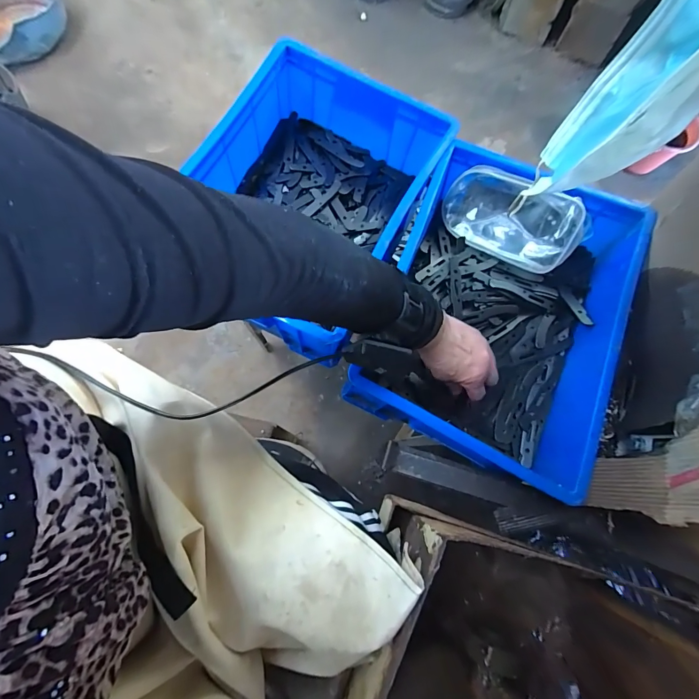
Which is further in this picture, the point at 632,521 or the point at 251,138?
the point at 251,138

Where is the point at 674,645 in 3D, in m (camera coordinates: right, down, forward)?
(0.270, 0.246, 0.307)

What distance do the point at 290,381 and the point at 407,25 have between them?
1.54 meters

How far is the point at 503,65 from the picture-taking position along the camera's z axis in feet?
5.05

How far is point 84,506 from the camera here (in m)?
0.20

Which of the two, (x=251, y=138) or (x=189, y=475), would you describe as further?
(x=251, y=138)

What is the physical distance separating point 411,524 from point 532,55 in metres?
1.94

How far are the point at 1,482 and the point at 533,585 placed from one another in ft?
1.84

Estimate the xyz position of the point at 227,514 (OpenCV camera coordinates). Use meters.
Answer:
(-0.106, 0.144, 0.322)

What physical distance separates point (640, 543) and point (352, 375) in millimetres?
371

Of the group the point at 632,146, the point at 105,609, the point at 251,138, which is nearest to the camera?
the point at 105,609

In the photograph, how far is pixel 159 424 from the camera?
331 millimetres

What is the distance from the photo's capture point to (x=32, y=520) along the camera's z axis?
171 mm

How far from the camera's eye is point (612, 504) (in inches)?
15.34

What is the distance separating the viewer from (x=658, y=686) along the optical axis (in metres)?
0.32

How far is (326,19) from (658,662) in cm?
212.8

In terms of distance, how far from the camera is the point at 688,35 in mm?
245

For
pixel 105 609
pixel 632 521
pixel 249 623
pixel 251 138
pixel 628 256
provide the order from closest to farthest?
pixel 105 609
pixel 249 623
pixel 632 521
pixel 628 256
pixel 251 138

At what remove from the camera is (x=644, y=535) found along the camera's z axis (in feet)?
1.33

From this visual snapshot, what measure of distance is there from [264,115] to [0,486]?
60.2cm

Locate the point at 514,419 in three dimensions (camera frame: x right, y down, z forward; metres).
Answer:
(0.233, 0.099, 0.522)

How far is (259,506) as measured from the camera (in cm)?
33.6

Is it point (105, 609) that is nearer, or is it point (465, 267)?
point (105, 609)
